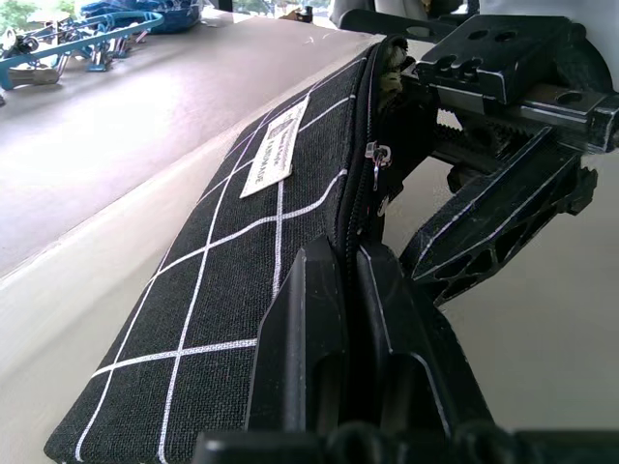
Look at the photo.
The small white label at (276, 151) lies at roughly 6.1 in from the camera.
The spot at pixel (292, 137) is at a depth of 6.0 in.
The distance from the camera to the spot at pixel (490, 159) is 5.4 in.
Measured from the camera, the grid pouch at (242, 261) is 4.9 in away.
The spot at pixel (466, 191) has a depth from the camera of 4.4 in.
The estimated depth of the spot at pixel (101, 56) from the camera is 17.0 in.
